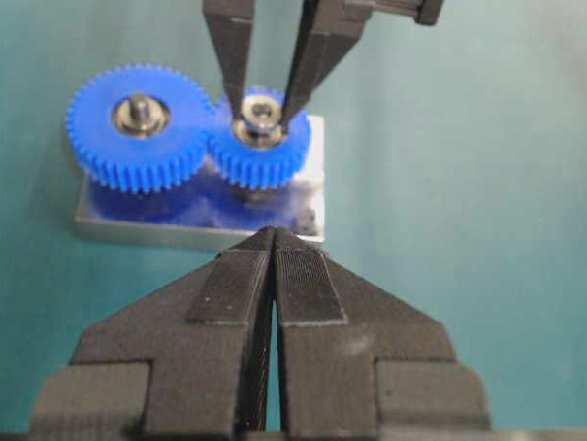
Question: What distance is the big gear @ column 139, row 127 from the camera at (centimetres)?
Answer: 30.7 centimetres

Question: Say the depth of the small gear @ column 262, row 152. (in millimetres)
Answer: 310 millimetres

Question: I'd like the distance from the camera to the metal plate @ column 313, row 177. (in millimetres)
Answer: 356 millimetres

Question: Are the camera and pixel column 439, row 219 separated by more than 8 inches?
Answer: yes

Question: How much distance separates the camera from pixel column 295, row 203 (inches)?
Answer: 13.6 inches

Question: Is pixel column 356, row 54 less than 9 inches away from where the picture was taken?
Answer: no

